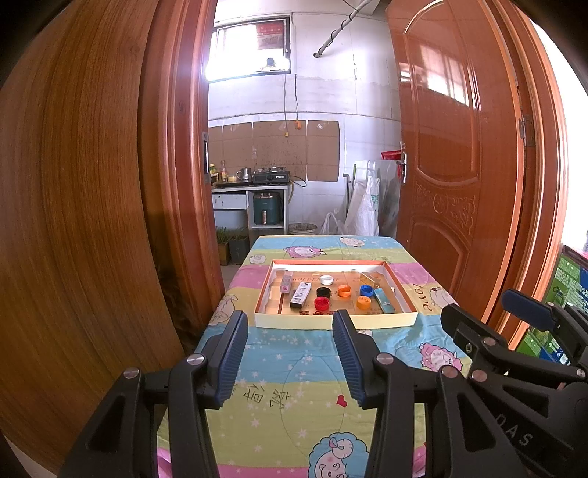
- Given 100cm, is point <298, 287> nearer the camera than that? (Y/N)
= Y
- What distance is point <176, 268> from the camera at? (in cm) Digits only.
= 34.1
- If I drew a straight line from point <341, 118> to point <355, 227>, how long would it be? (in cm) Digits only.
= 124.0
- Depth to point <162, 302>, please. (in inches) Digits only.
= 10.9
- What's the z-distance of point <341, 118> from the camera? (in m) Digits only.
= 1.986
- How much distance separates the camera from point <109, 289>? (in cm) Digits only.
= 17.6
